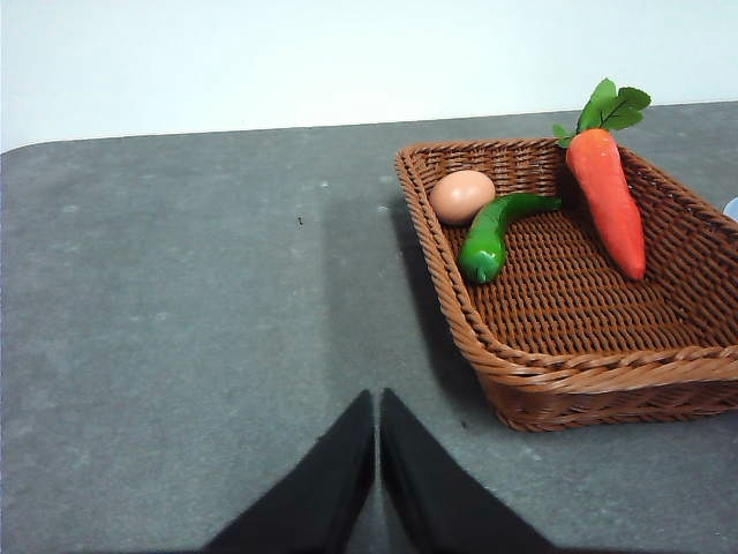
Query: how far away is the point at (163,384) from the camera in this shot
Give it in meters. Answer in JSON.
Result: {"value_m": 0.303}
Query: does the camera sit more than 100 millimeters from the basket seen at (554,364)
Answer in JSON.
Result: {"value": true}
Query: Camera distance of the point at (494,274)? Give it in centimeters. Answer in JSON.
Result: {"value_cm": 34.8}
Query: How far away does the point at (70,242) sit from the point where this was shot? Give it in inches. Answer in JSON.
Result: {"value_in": 17.5}
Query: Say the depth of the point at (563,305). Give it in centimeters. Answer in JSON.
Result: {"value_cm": 34.4}
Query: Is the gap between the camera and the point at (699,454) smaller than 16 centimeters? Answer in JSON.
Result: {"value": false}
